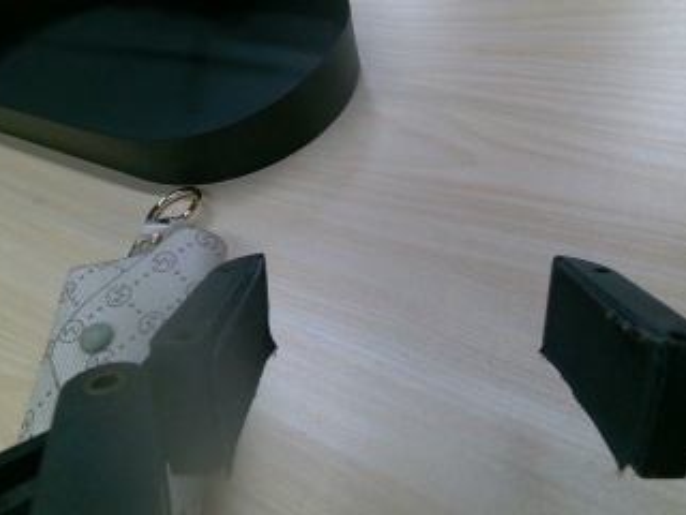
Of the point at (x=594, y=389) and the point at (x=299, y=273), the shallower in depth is the point at (x=594, y=389).
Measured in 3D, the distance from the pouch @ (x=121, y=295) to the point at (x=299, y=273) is 0.064 m.
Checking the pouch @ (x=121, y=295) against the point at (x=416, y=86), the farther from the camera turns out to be the point at (x=416, y=86).
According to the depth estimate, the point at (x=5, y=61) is 0.349 m from the camera.
